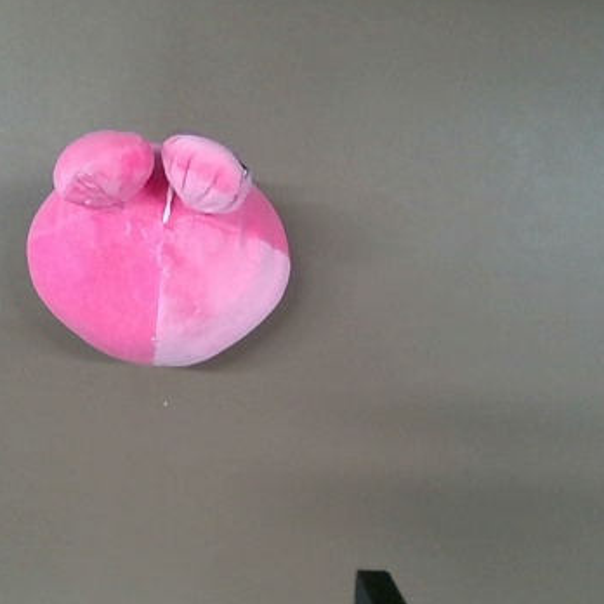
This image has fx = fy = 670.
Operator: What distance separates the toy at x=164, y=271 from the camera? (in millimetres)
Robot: 417 millimetres
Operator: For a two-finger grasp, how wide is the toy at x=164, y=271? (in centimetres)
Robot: 18.6 centimetres
